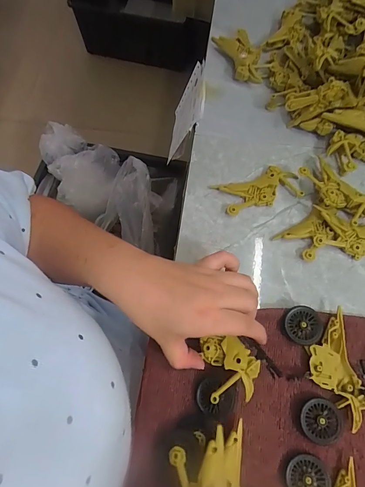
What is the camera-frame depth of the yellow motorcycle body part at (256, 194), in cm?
39.4
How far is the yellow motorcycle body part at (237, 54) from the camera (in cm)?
47.3
